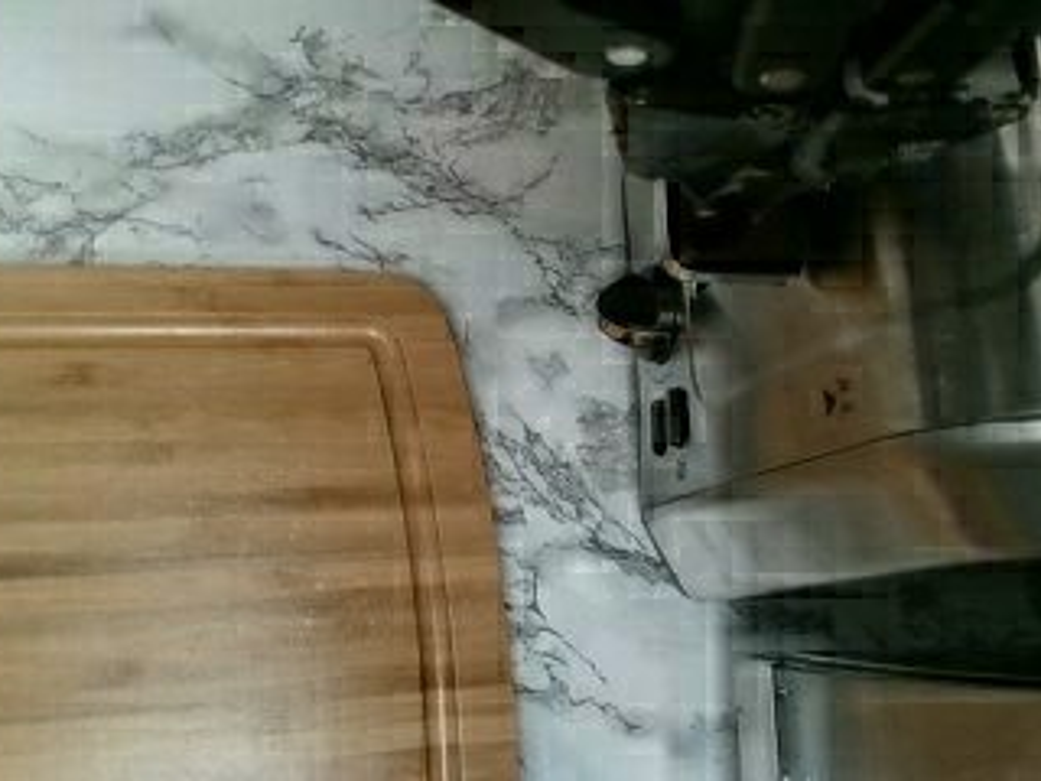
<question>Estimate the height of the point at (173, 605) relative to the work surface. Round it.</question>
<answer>2 cm.</answer>
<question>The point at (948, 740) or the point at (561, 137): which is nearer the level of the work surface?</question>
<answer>The point at (561, 137).</answer>
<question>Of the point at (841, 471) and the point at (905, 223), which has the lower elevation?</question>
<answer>The point at (841, 471).</answer>
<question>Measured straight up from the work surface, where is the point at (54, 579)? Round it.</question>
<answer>2 cm.</answer>
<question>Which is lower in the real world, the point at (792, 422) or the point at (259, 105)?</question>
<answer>The point at (259, 105).</answer>
